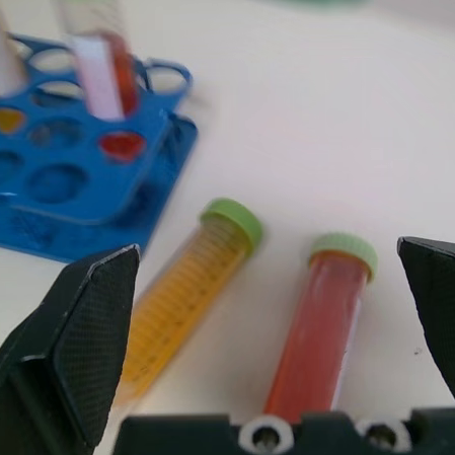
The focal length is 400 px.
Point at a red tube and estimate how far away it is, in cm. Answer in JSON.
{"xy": [320, 322], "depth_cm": 17.1}
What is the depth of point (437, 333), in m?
0.086
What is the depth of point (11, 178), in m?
0.191
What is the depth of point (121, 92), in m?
0.209
